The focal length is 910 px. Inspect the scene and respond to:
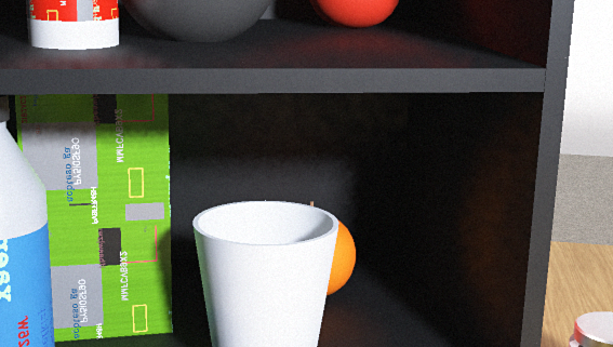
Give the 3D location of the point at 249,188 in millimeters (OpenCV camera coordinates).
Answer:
(-46, 12, 727)

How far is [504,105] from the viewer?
52.8cm

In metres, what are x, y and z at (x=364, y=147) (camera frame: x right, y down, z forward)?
(0.047, -0.021, 0.734)

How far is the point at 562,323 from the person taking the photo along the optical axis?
1123 mm

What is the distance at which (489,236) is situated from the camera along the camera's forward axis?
1.826 feet

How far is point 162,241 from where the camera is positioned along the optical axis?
58.2 centimetres

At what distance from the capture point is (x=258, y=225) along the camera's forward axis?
1.881 ft

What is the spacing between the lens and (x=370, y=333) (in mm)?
606

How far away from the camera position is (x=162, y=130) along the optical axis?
1.848ft

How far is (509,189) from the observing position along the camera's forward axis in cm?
52.3

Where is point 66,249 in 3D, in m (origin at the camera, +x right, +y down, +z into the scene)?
(-0.150, 0.047, 0.568)

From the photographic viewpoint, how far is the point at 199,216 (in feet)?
1.772
